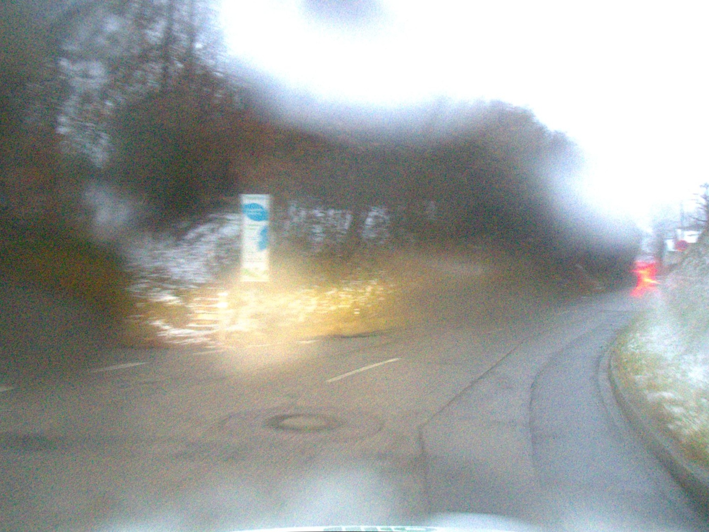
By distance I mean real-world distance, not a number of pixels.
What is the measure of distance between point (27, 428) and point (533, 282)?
116ft

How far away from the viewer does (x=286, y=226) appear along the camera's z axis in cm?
1877

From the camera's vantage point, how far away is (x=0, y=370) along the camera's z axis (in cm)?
1014

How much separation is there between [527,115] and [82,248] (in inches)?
1054

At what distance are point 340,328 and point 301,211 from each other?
11.3 feet

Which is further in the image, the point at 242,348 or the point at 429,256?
the point at 429,256

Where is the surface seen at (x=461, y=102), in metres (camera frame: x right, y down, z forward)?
(3.73, -5.43, 25.03)

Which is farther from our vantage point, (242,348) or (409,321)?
(409,321)

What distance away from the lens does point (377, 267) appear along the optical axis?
22.6 meters

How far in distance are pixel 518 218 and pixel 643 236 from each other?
6.76m

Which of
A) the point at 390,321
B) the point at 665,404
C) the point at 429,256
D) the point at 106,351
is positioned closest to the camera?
the point at 665,404

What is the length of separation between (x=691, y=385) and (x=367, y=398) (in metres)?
3.48

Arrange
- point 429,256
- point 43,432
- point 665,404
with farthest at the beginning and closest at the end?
1. point 429,256
2. point 665,404
3. point 43,432

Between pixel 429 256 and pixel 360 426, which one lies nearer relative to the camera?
pixel 360 426

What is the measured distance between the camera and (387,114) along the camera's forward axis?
2251 cm

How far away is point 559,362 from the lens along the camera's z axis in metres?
11.8

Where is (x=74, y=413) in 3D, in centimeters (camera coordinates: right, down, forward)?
(-283, 142, 720)

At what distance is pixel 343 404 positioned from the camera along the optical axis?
26.4ft

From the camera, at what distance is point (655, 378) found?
8450mm

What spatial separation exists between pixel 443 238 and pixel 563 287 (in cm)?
1972

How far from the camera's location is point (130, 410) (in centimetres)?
748

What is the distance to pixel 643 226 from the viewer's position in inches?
1529

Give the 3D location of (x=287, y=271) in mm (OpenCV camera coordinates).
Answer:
(-1710, 119, 18235)
